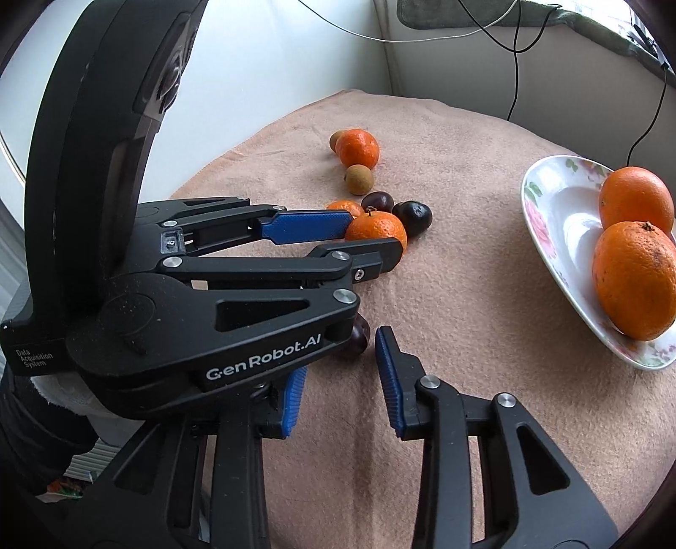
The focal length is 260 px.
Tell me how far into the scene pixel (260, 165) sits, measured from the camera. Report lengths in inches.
Approximately 10.9 inches
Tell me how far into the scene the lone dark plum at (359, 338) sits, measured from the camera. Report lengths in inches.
Approximately 4.7 inches
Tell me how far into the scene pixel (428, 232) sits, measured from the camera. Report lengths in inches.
Approximately 6.7 inches
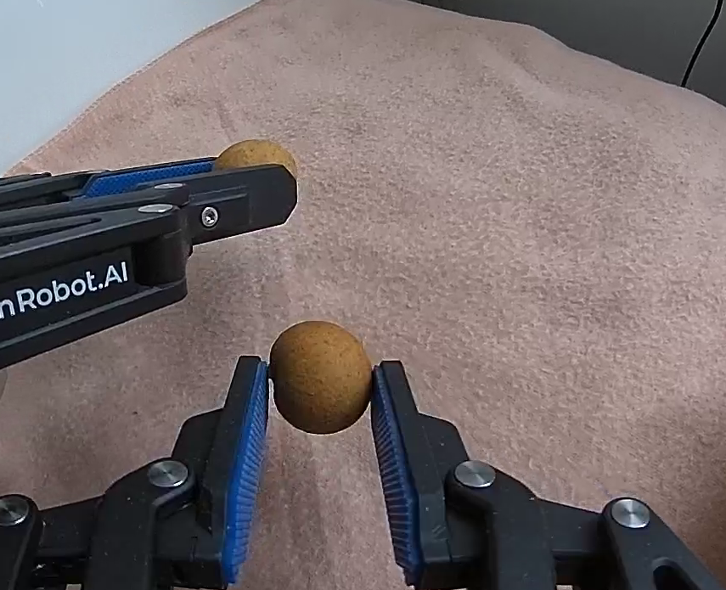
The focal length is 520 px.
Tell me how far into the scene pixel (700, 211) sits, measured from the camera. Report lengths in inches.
Approximately 6.9 inches
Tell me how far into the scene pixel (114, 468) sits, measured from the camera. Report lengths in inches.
Approximately 5.9 inches
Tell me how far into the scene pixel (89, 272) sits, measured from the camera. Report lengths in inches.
Approximately 3.2 inches
